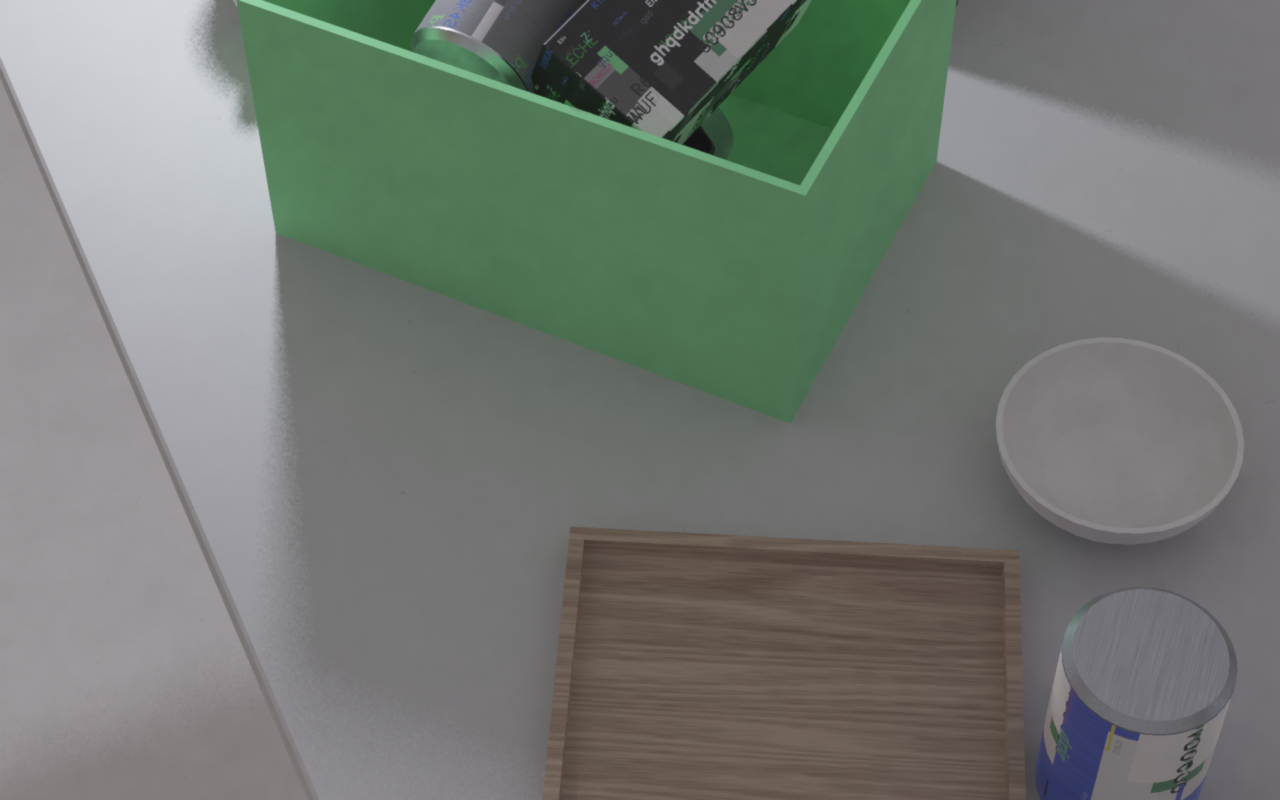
Operator: Let me know the depth of the can located at (x=1136, y=699).
Options: 1.11 m | 0.53 m | 0.26 m
Robot: 1.11 m
Operator: For this image, determine the depth of the bowl located at (x=1118, y=440).
Options: 1.33 m | 0.66 m | 0.47 m | 0.94 m
Robot: 1.33 m
Operator: checking depth order, the spot at pixel (x=36, y=83) or the spot at pixel (x=571, y=198) nearer the camera?
Options: the spot at pixel (x=571, y=198) | the spot at pixel (x=36, y=83)
Robot: the spot at pixel (x=571, y=198)
Operator: How far into the scene is the spot at pixel (x=1254, y=180), counting from the camera?
Options: 2.27 m | 1.44 m | 0.91 m
Robot: 1.44 m
Operator: Say which is more distant from the camera: the spot at pixel (x=284, y=155) or the spot at pixel (x=218, y=762).
Options: the spot at pixel (x=218, y=762) | the spot at pixel (x=284, y=155)
Robot: the spot at pixel (x=218, y=762)
Operator: Give me the depth of the spot at pixel (x=339, y=143).
Options: 1.34 m | 0.63 m | 2.82 m
Robot: 1.34 m
Operator: Now find how far the spot at pixel (x=284, y=155) is from the bowl located at (x=1118, y=440).
Options: 1.79 m | 0.90 m | 0.45 m | 0.22 m
Robot: 0.45 m
Operator: The spot at pixel (x=74, y=115) — depth?
Options: 0.70 m | 2.14 m | 1.02 m | 1.48 m
Robot: 1.48 m
